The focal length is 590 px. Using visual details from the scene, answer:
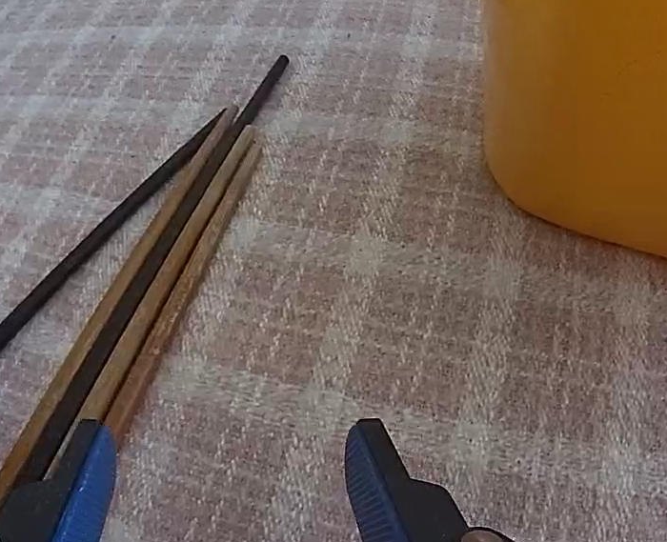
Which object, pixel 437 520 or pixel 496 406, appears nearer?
pixel 437 520

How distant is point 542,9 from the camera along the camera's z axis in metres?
0.105

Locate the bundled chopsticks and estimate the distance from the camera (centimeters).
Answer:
[148, 297], 16.4 centimeters

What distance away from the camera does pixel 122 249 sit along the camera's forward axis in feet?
0.586

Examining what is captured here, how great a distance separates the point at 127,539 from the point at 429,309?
0.099 m

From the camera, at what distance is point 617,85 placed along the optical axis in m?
0.110

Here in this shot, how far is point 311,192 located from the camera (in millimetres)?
181

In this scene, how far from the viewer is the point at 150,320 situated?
6.35 inches

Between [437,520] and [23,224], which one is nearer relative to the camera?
[437,520]

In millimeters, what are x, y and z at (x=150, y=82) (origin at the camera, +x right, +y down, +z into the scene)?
(-72, -77, 219)

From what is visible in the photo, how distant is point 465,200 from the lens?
0.173 m

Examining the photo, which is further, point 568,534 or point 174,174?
point 174,174

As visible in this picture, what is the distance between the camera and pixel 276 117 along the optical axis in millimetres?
200

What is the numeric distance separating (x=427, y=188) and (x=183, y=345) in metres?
0.086

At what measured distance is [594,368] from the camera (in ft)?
0.466

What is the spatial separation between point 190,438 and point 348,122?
0.114 meters

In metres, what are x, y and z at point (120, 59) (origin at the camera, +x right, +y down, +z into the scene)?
(-0.090, -0.093, 0.231)

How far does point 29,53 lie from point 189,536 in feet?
0.779
